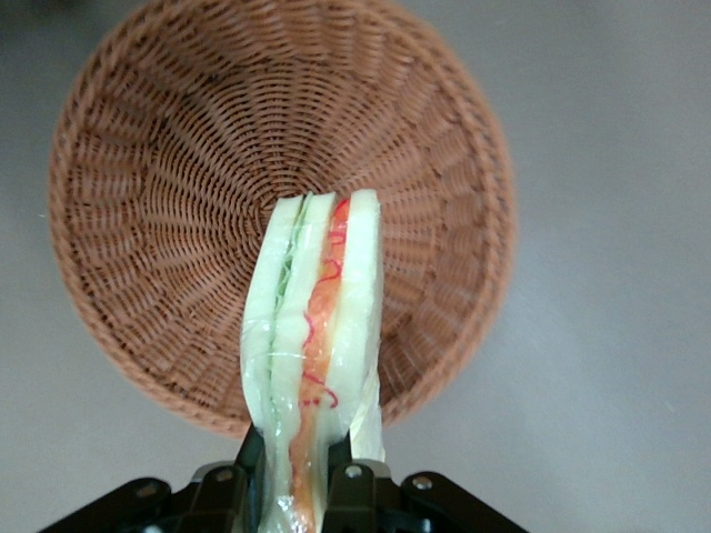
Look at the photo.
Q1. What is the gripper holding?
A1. A wrapped sandwich.

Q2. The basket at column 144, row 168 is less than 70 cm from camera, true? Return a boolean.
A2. true

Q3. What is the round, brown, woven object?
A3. A wicker basket.

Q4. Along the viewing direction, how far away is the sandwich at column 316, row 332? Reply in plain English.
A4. I'd say 14.0 cm.

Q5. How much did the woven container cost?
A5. Can't tell from the photo.

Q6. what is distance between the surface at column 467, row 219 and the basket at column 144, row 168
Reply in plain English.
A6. Looks like 22.7 cm.

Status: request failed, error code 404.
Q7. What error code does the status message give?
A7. 404

